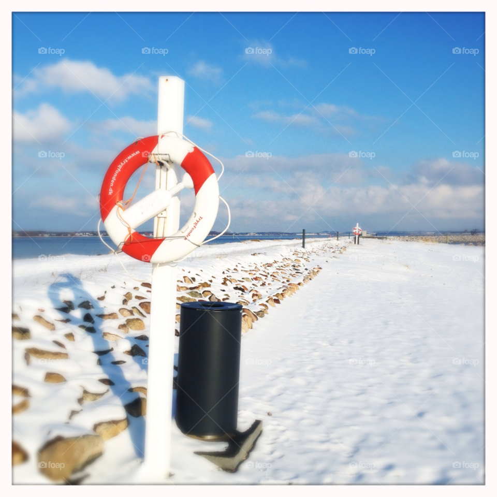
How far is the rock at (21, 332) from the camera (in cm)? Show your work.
Edges: (12, 332), (30, 335)
Physical span ≈ 14.3 cm
Apparent span = √((30 − 12)² + (335 − 332)²) = 18 px
Focal length ≈ 390 px
Distance = focal length × physical span ÷ apparent span = 390 × 14.3 ÷ 18 = 309.8 cm
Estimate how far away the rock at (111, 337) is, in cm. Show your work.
Edges: (102, 333), (121, 338)
Physical span ≈ 17.2 cm
Apparent span = √((121 − 102)² + (338 − 333)²) = 20 px
Distance = focal length × physical span ÷ apparent span = 390 × 17.2 ÷ 20 = 335.4 cm
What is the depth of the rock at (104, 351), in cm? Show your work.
Edges: (93, 352), (113, 348)
Physical span ≈ 17.1 cm
Apparent span = √((113 − 93)² + (352 − 348)²) = 20 px
Distance = focal length × physical span ÷ apparent span = 390 × 17.1 ÷ 20 = 333.5 cm
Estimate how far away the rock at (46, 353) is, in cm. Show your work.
Edges: (25, 351), (67, 358)
Physical span ≈ 31.4 cm
Apparent span = √((67 − 25)² + (358 − 351)²) = 43 px
Distance = focal length × physical span ÷ apparent span = 390 × 31.4 ÷ 43 = 284.8 cm
